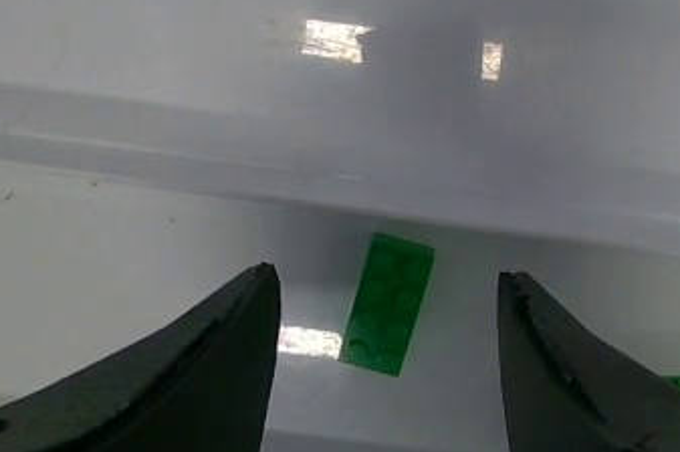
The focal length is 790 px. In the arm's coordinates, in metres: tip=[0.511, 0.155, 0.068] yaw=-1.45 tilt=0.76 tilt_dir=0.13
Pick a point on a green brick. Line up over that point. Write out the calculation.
Green brick: pixel (394, 275)
Going straight down, the gripper lands at: (395, 239)
Gap right in the image ≈ 0.000 m
Gap up in the image ≈ -0.008 m
Image right, in the arm's axes = (cos(yaw), sin(yaw)) = (cos(-1.45), sin(-1.45)) = (0.121, -0.993)
Image up, in the arm's axes = (-sin(yaw), cos(yaw)) = (0.993, 0.121)
Move = gap right · image right + gap up · image up = 0.000 · (0.121, -0.993) + (-0.008) · (0.993, 0.121) = (-0.008, -0.001) m
Goal = tip + move = (0.511, 0.155) + (-0.008, -0.001) = (0.503, 0.154) m
Length of the move = √((-0.008)² + (-0.001)²) = 0.008 m
Lined up already (within 0.02 m)? 0.008 < 0.02, so yes
